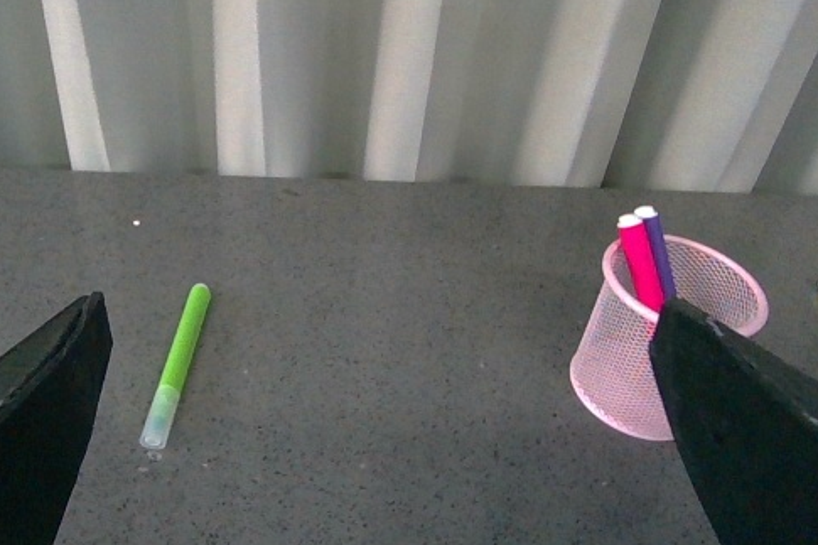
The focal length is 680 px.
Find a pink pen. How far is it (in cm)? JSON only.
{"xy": [629, 226], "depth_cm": 38.3}
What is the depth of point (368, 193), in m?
0.649
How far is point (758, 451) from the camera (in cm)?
7.8
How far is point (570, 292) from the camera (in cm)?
53.7
